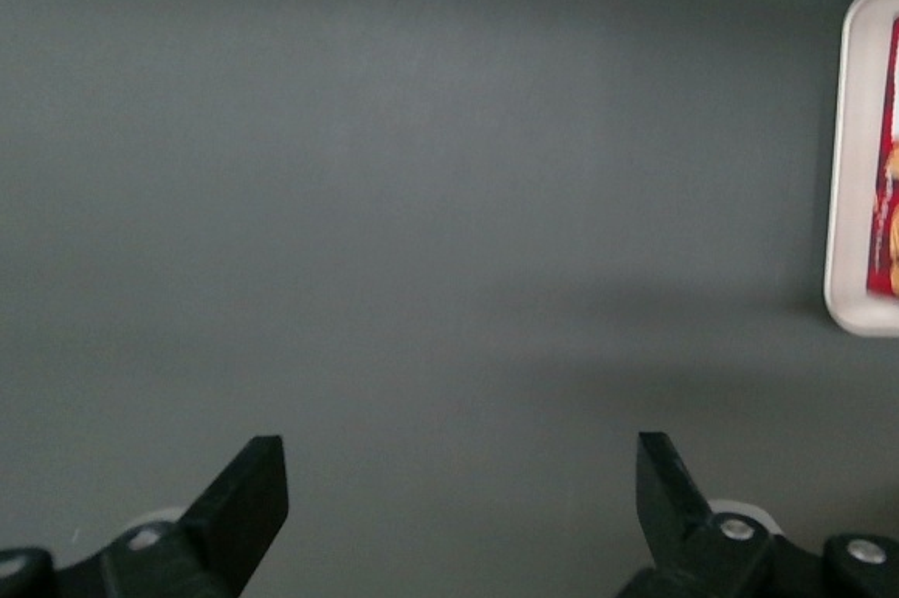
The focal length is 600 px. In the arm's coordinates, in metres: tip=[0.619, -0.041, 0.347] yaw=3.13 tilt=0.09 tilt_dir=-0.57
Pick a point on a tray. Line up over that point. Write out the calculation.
Tray: pixel (851, 161)
Where the gripper would land: (514, 262)
Error right in the image ≈ 0.264 m
Error up in the image ≈ 0.079 m
Image right, in the arm's axes = (cos(yaw), sin(yaw)) = (cos(3.13), sin(3.13)) = (-1.000, 0.012)
Image up, in the arm's axes = (-sin(yaw), cos(yaw)) = (-0.012, -1.000)
Move = error right · image right + error up · image up = 0.264 · (-1.000, 0.012) + 0.079 · (-0.012, -1.000) = (-0.265, -0.076) m
New position = tip + move = (0.619, -0.041) + (-0.265, -0.076) = (0.354, -0.117) m
Length of the move = √((-0.265)² + (-0.076)²) = 0.276 m
Already lined up (within 0.02 m)? 0.276 ≥ 0.02, so no
